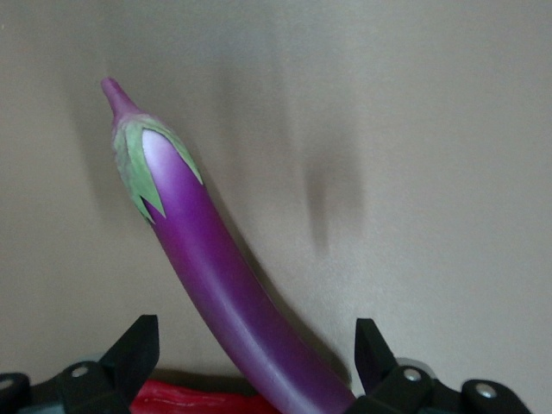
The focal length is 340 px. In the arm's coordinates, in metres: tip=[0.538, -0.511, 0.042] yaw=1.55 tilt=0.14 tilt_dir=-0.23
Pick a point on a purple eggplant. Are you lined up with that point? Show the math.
Purple eggplant: pixel (286, 371)
Spot straight below the gripper: (258, 333)
Error right in the image: about 0.014 m
Error up in the image: about -0.022 m
Image right, in the arm's axes = (cos(yaw), sin(yaw)) = (cos(1.55), sin(1.55)) = (0.021, 1.000)
Image up, in the arm's axes = (-sin(yaw), cos(yaw)) = (-1.000, 0.021)
Move = error right * image right + error up * image up = 0.014 * (0.021, 1.000) + (-0.022) * (-1.000, 0.021) = (0.022, 0.014) m
Goal = tip + move = (0.538, -0.511) + (0.022, 0.014) = (0.560, -0.497) m
Length of the move = sqrt(0.022^2 + 0.014^2) = 0.026 m
Lined up (within 0.02 m)? 0.026 >= 0.02, so no
